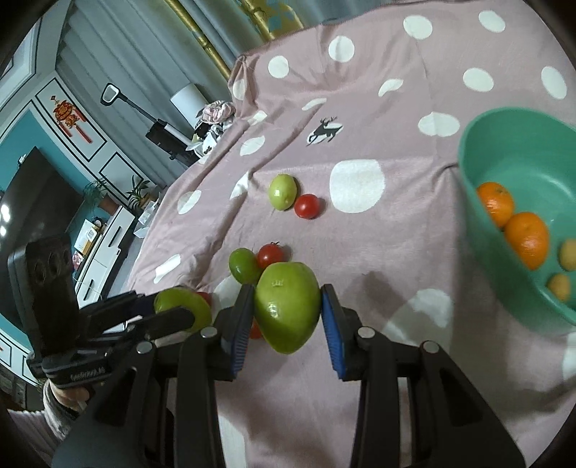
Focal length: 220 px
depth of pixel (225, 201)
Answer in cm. 39cm
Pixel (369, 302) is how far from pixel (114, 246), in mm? 2205mm
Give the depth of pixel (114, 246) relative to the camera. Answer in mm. 1576mm
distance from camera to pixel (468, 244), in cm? 13cm
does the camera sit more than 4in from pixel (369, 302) yes
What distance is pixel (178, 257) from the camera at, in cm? 35cm
